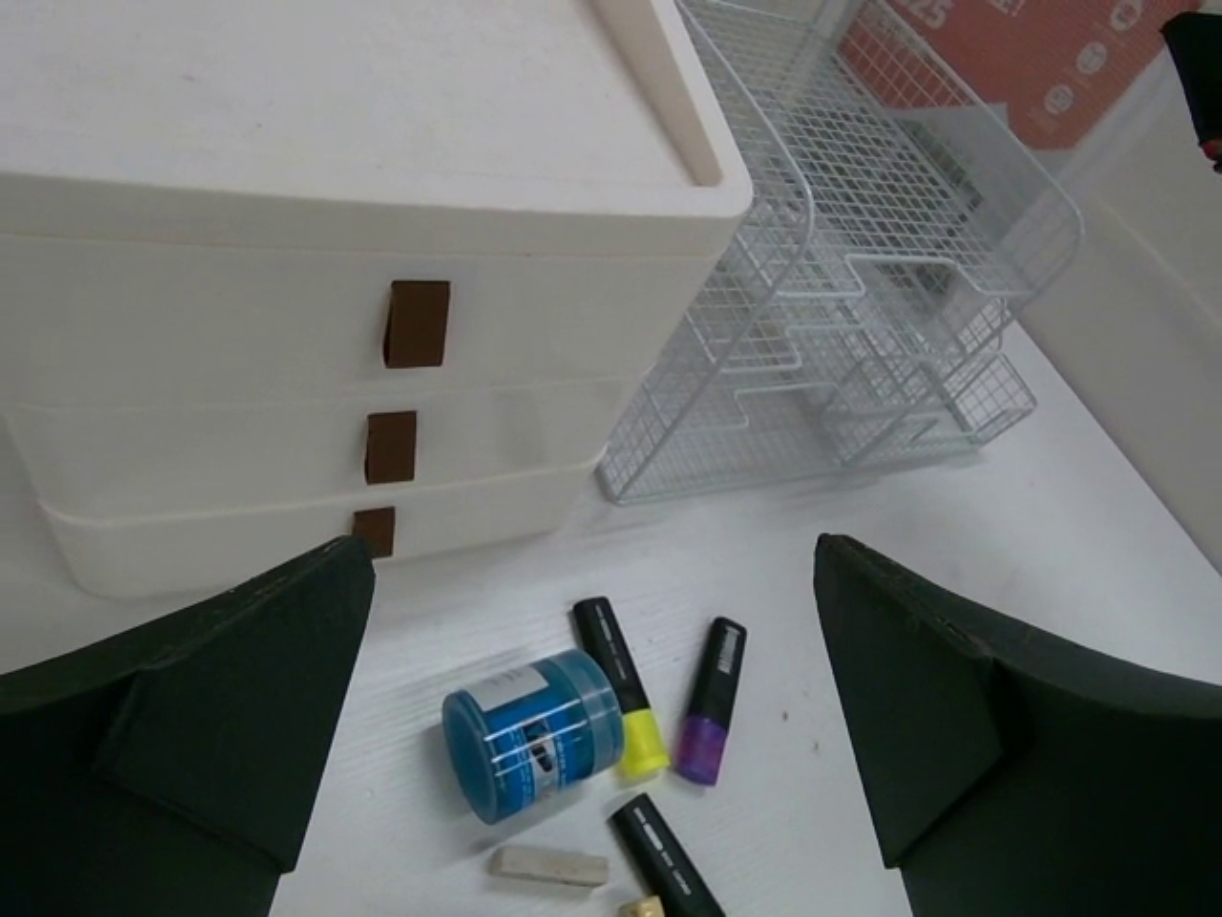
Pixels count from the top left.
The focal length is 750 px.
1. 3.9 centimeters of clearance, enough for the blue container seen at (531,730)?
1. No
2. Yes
1
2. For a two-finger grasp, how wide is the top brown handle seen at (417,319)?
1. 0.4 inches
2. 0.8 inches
2
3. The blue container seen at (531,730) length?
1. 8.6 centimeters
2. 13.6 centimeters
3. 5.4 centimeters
1
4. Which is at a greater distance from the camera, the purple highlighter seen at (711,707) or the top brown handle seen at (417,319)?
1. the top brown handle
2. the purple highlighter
2
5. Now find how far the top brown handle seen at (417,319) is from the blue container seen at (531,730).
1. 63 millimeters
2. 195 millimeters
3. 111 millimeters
2
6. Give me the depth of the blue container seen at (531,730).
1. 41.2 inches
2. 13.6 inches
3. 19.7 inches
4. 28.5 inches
2
